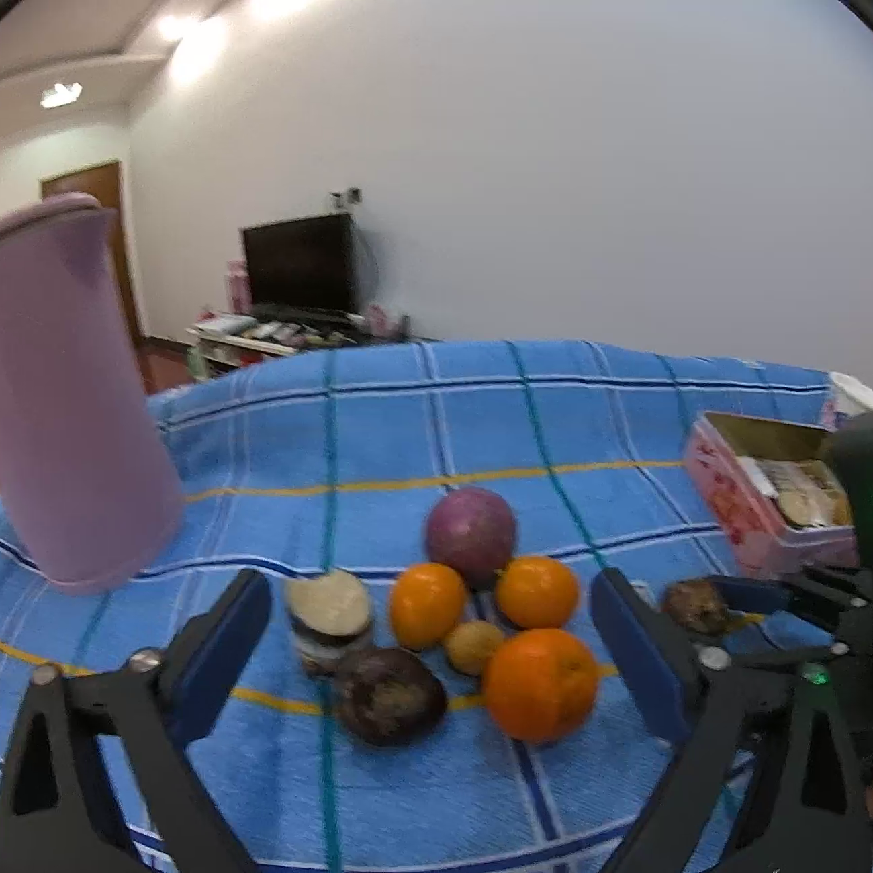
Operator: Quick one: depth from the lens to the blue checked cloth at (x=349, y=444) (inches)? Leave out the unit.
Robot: 11.6
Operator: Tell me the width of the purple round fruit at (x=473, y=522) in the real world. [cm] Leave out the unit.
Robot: 4.6
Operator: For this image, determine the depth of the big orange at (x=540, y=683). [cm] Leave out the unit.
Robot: 12.4
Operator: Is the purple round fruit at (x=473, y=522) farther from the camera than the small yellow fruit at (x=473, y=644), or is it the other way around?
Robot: purple round fruit
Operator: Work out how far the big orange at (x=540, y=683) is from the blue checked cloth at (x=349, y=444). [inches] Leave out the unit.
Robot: 8.5
